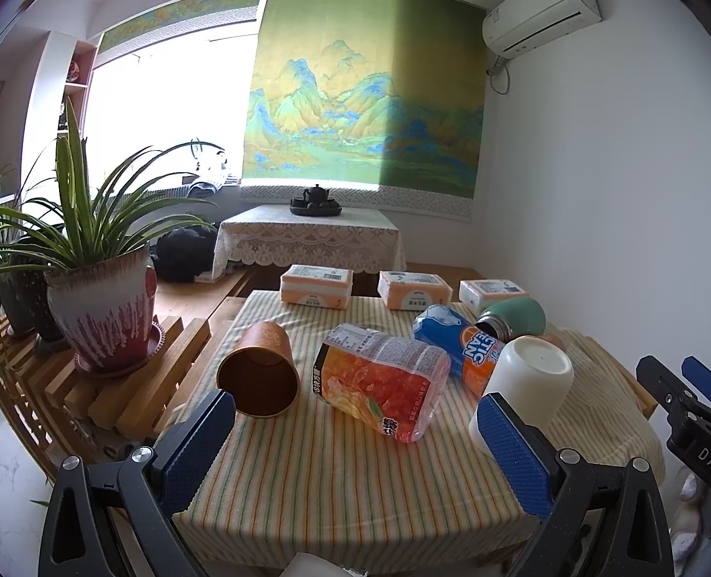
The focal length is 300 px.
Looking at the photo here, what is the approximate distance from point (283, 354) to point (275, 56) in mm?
1911

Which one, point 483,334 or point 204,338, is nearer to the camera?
point 483,334

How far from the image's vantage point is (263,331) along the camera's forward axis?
0.272 meters

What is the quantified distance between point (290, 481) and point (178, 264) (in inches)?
54.11

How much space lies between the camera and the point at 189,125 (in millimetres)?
1597

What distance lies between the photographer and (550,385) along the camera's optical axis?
0.585 feet

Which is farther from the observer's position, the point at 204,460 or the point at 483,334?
the point at 483,334

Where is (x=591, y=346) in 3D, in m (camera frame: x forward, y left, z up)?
(0.420, -0.446, -0.102)

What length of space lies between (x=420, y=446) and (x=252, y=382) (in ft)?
0.555

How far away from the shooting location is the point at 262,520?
149 mm

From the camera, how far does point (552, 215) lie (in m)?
1.131

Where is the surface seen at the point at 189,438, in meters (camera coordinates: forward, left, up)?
(0.070, 0.050, -0.044)

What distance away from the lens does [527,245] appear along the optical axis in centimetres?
133.1

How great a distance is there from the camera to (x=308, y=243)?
3.652 feet

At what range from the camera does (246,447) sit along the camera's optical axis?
208mm

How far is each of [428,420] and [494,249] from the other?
5.499 feet

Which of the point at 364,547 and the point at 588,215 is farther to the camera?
the point at 588,215

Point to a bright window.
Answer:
(162, 121)
